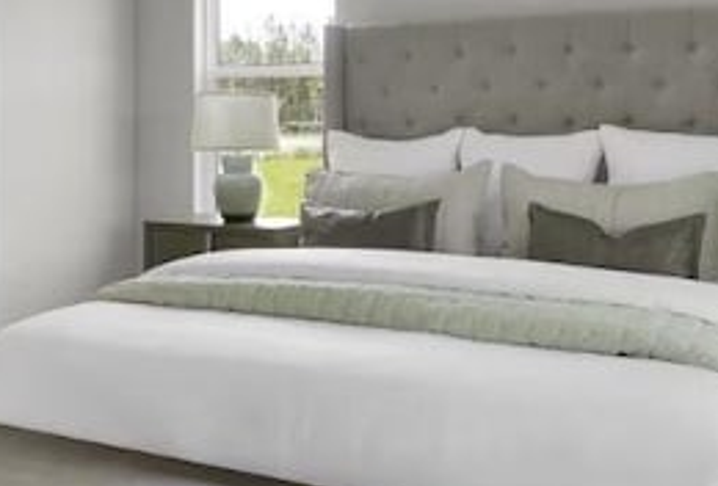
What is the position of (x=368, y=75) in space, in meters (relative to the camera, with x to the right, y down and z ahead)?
(0.05, -0.77, 4.05)

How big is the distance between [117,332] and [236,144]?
2030mm

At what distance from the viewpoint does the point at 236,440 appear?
75.7 inches

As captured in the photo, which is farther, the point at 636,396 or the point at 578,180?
the point at 578,180

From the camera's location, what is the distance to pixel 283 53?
15.0ft

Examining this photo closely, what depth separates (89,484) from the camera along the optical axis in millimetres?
1851

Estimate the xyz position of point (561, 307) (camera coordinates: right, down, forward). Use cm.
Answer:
(47, 14, 210)

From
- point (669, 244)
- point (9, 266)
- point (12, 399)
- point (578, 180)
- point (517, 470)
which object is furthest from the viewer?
point (9, 266)

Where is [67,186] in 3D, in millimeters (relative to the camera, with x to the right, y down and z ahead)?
(-1435, -301, 4609)

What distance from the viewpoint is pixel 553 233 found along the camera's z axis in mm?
2817

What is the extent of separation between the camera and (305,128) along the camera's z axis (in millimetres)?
4575

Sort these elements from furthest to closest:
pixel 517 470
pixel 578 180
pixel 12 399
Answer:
pixel 578 180, pixel 12 399, pixel 517 470

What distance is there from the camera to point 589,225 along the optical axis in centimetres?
278

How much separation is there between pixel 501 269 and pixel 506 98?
139 cm

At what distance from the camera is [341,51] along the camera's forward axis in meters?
4.11

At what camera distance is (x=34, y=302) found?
4.50 meters

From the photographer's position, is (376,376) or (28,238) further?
(28,238)

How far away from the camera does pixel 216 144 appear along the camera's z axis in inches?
164

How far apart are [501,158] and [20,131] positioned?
2.33 metres

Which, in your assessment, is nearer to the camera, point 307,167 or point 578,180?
point 578,180

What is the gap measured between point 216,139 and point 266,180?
597 millimetres

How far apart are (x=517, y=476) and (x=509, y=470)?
18mm

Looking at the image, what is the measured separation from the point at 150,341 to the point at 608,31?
7.41 feet
